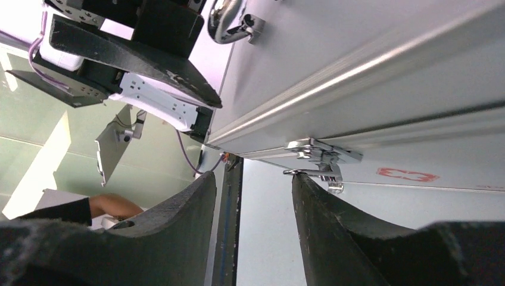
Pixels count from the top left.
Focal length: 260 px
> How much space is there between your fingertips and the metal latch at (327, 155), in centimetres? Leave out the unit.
4.5
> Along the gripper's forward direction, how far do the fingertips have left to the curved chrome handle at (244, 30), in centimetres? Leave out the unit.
9.4
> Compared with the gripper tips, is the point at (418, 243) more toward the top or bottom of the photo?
Bottom.
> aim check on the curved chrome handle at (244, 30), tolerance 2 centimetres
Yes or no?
No.
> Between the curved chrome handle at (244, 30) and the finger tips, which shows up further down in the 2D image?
The finger tips.
